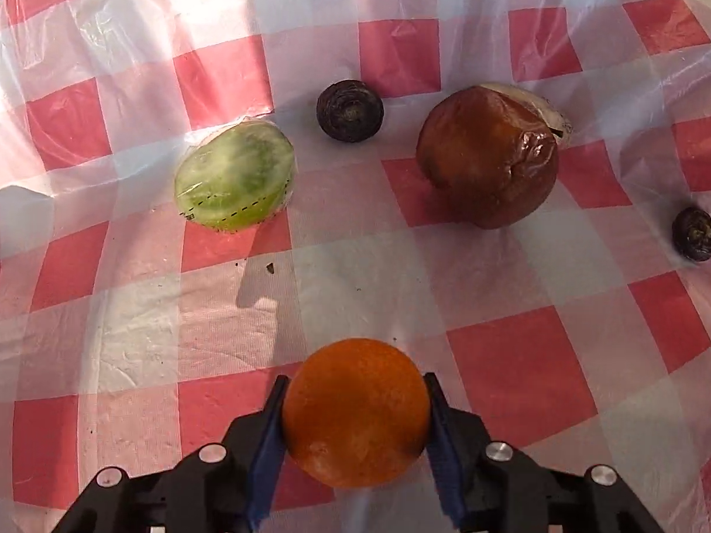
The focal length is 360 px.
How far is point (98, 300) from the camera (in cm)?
15.3
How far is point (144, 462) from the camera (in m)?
0.115
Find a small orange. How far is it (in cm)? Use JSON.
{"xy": [357, 403], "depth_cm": 8.9}
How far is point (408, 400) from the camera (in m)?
0.092
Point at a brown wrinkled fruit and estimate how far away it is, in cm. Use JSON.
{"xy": [487, 153], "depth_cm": 13.0}
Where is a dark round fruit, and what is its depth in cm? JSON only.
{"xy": [351, 110], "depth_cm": 19.0}
